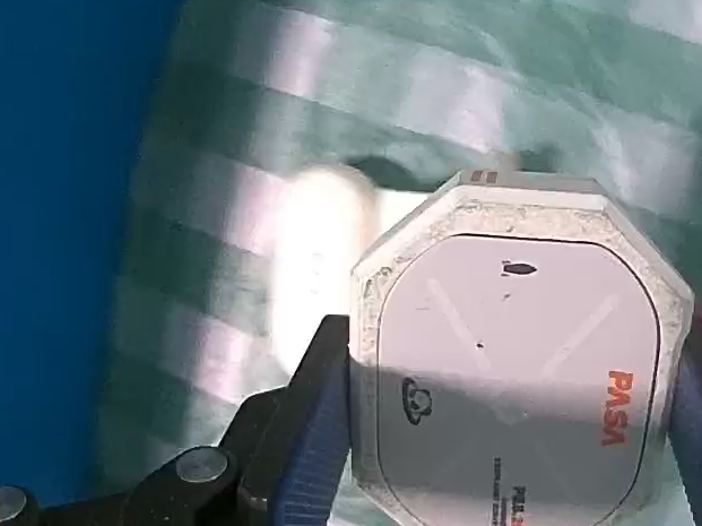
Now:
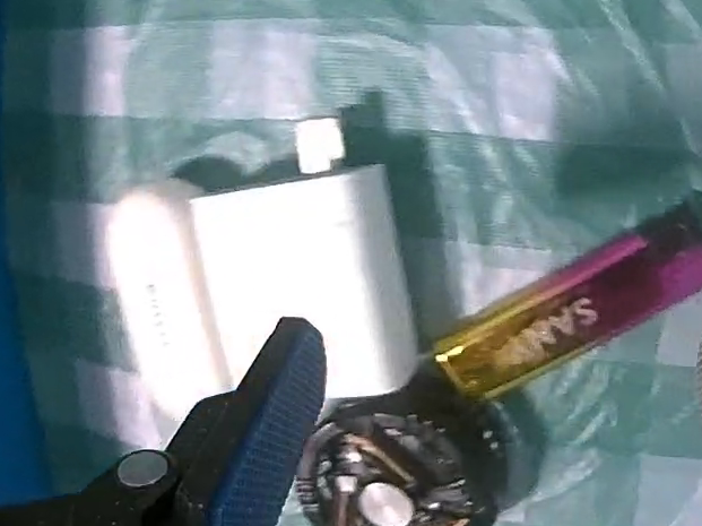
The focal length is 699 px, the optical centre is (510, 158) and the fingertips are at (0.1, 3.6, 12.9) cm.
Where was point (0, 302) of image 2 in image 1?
[109, 232]
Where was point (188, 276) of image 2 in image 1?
[357, 255]
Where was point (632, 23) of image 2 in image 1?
out of view
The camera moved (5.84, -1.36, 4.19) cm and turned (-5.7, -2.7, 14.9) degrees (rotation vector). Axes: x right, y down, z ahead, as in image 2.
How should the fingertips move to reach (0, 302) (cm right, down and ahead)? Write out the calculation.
In image 1: (109, 232)
Lens distortion: too large to triangulate
Depth ≈ 20.7 cm
Right of the camera ≈ -19.1 cm
Down from the camera ≈ 5.4 cm
Offset = (right, down, depth) - fingertips = (-19.1, 5.4, 20.7) - (0.1, 3.6, 12.9) = (-19.2, 1.8, 7.8) cm
If I closed now, would that point be between the fingertips? no
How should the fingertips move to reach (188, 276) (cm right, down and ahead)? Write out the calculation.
In image 1: (357, 255)
Lens distortion: too large to triangulate
Depth ≈ 17.7 cm
Right of the camera ≈ -8.9 cm
Down from the camera ≈ 3.3 cm
Offset = (right, down, depth) - fingertips = (-8.9, 3.3, 17.7) - (0.1, 3.6, 12.9) = (-9.0, -0.3, 4.8) cm
If I closed now, would that point be between the fingertips? no
